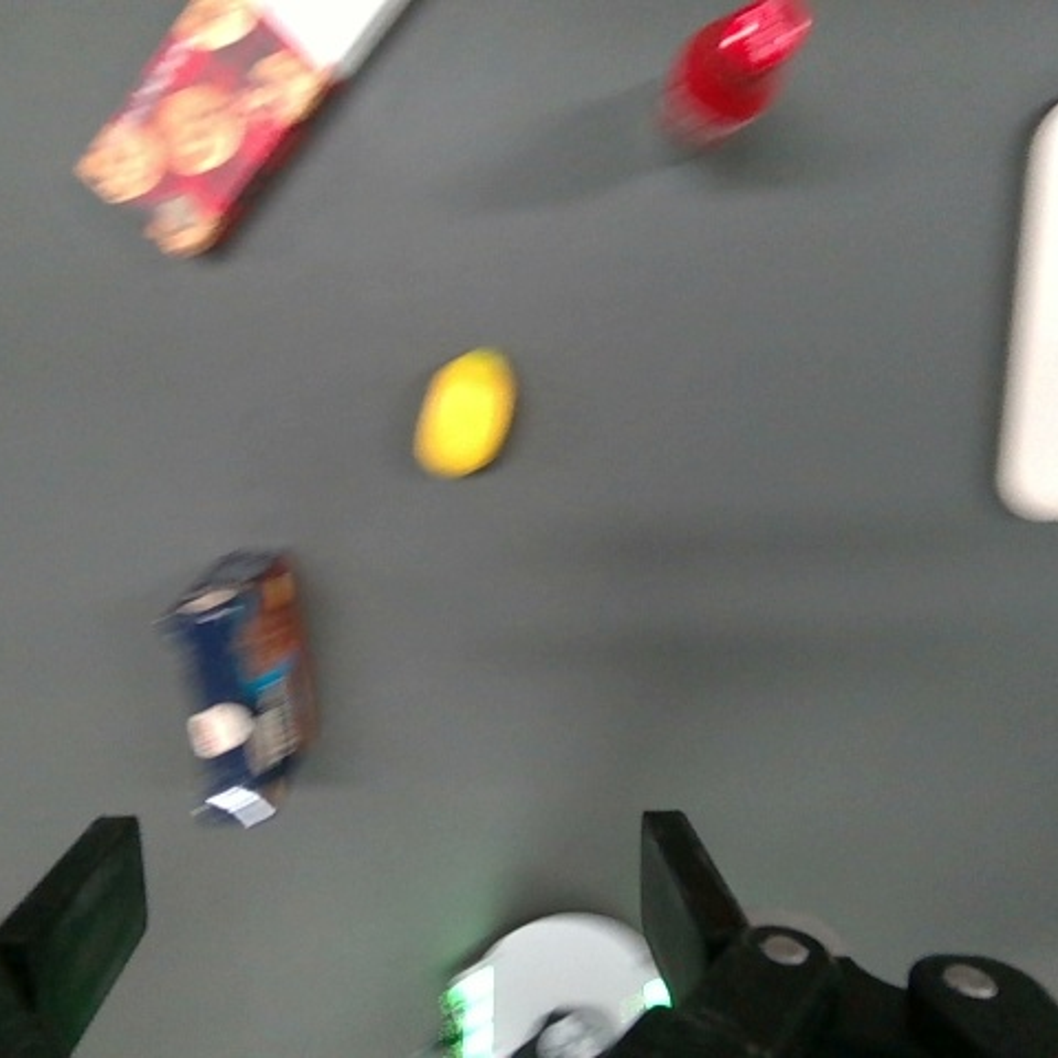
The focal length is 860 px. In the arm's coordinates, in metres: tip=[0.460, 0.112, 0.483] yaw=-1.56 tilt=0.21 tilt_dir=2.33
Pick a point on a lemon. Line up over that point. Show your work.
Lemon: at (463, 415)
Going straight down, the gripper lands at: (525, 418)
Error right in the picture ≈ -0.036 m
Error up in the picture ≈ 0.008 m
Picture right, in the arm's axes = (cos(yaw), sin(yaw)) = (cos(-1.56), sin(-1.56)) = (0.011, -1.000)
Picture up, in the arm's axes = (-sin(yaw), cos(yaw)) = (1.000, 0.011)
Move = error right × picture right + error up × picture up = -0.036 × (0.011, -1.000) + 0.008 × (1.000, 0.011) = (0.008, 0.036) m
Target = tip + move = (0.460, 0.112) + (0.008, 0.036) = (0.468, 0.148) m
Distance to move = √(0.008² + 0.036²) = 0.037 m
Lined up already (within 0.02 m)? 0.037 ≥ 0.02, so no
